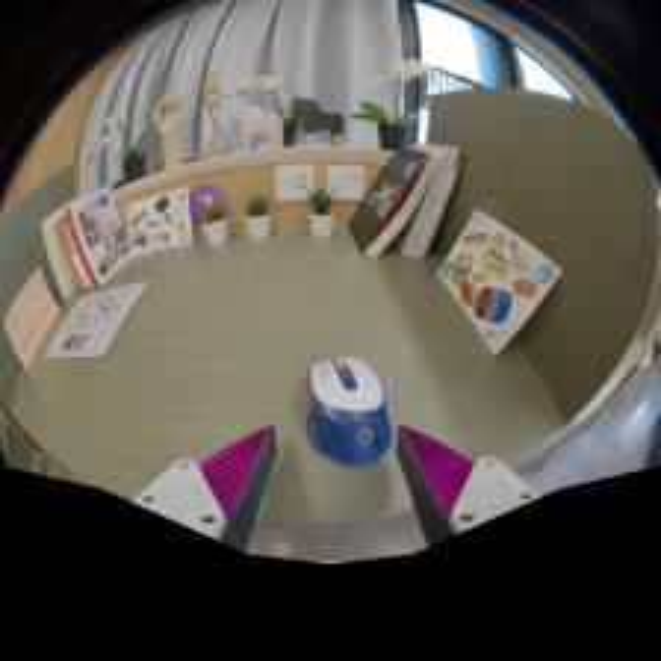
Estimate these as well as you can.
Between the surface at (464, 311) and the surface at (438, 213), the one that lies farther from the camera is the surface at (438, 213).
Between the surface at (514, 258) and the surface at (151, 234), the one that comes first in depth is the surface at (514, 258).
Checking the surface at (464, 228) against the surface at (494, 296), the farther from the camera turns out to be the surface at (464, 228).
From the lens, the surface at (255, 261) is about 46.6 cm away.
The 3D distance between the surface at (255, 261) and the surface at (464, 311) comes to 38.0 cm.
